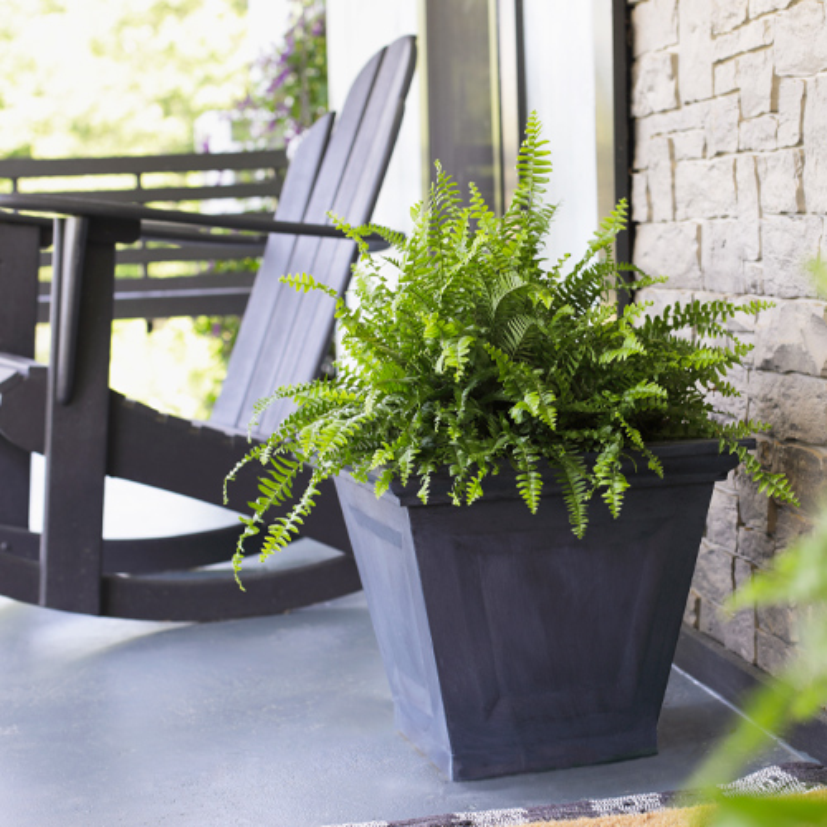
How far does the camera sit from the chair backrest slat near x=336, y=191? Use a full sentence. In this image, the depth of the chair backrest slat near x=336, y=191 is roughly 2.99 m.
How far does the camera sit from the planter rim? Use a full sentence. In this image, the depth of the planter rim is roughly 1.88 m.
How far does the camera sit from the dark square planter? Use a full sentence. In this image, the depth of the dark square planter is roughly 1.91 m.
